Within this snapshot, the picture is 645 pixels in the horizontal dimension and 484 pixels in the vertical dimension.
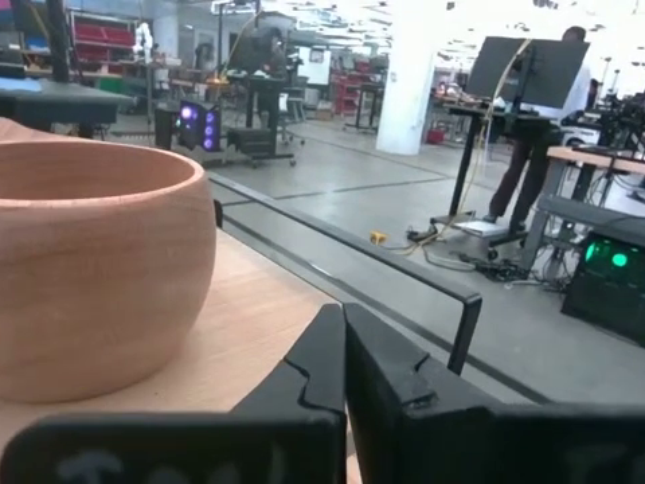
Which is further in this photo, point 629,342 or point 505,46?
point 505,46

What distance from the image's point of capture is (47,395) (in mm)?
117

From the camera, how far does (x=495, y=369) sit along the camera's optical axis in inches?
72.06

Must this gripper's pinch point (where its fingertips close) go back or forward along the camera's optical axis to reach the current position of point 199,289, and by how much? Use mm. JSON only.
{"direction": "forward", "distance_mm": 29}

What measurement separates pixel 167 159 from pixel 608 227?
8.423 ft

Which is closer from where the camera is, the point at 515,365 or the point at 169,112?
the point at 515,365

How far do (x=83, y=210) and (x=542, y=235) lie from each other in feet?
9.756

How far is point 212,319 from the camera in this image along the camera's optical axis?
0.177 meters

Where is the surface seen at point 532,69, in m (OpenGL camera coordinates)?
(1.288, 1.063, -2.742)

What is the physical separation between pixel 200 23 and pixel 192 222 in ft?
17.479

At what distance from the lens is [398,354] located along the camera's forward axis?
0.251 feet

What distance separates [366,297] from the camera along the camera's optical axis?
2241 millimetres

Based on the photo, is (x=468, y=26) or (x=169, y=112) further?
(x=468, y=26)

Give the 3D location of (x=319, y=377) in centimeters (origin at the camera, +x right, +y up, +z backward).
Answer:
(-0.1, -2.1, -6.7)

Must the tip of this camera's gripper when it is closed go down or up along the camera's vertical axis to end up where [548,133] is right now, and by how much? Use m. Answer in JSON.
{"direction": "up", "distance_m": 0.693}

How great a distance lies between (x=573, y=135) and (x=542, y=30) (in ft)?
8.372

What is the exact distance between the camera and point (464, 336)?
16.6 centimetres

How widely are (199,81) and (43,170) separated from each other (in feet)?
15.615

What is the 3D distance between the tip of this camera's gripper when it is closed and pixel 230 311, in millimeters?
88

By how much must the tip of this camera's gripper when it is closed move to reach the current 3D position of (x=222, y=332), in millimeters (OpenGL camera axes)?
(-44, -17, -61)

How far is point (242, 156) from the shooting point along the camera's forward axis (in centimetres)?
415.0

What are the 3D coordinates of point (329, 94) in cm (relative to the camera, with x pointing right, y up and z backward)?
(8.2, 185.8, -550.4)

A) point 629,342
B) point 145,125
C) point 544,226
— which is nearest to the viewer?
point 629,342

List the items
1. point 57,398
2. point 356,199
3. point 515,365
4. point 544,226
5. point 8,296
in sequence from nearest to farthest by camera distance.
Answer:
point 8,296 < point 57,398 < point 515,365 < point 544,226 < point 356,199

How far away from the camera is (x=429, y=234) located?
311.1 centimetres

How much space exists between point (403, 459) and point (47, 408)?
110 mm

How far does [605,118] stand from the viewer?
263.4 cm
